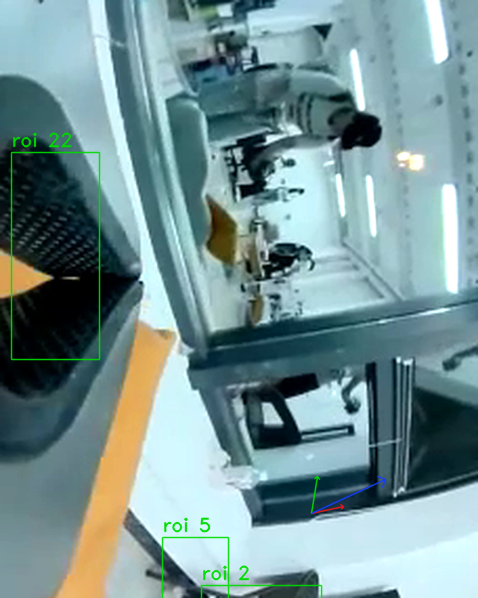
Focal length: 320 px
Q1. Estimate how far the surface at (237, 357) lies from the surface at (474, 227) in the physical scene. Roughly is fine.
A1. About 136 inches.

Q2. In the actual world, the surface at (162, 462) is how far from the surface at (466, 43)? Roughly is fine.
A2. About 163 inches.

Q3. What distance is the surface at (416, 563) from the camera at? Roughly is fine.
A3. About 43 inches.

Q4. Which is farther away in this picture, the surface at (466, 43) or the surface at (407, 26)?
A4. The surface at (407, 26).

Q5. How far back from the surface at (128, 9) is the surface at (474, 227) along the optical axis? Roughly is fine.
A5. About 87 inches.

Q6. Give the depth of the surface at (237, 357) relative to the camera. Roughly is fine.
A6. About 41 inches.

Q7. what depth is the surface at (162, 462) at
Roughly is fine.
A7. About 33 inches.

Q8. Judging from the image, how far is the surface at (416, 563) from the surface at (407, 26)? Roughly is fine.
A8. About 224 inches.

